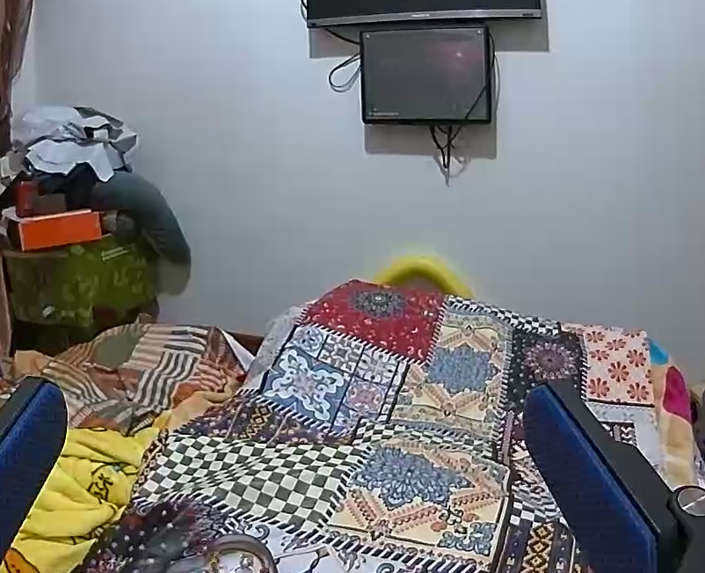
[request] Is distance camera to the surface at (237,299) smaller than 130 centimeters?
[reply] nope
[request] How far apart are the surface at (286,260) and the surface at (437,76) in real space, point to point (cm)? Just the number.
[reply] 80.4
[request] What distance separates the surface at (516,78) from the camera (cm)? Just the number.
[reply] 147.0
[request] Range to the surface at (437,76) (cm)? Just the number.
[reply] 146.7
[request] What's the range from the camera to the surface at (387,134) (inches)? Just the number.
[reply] 64.3
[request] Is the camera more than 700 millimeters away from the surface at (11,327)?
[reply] yep
